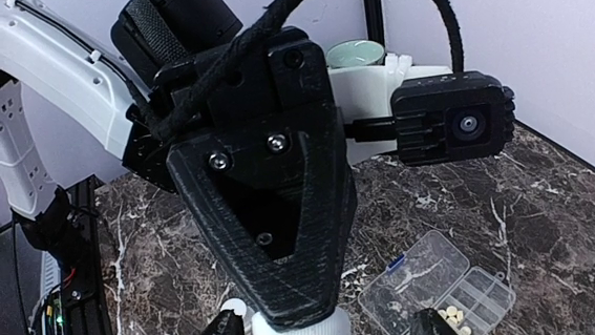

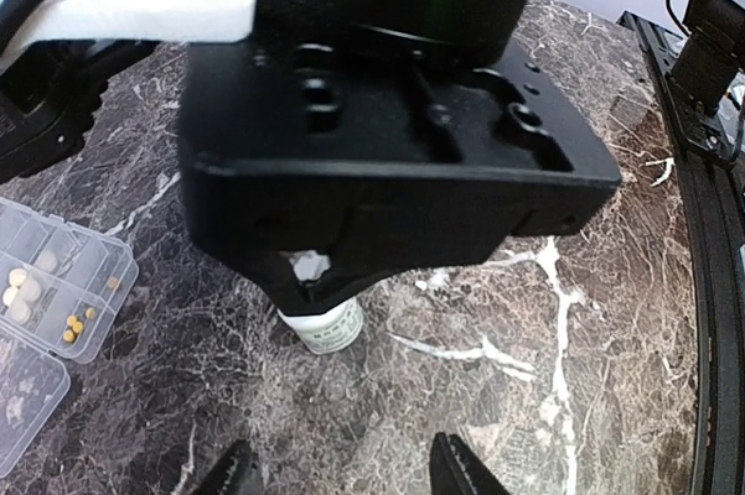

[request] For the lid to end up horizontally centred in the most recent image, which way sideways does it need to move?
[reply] Right
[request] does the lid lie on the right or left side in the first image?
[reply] Right
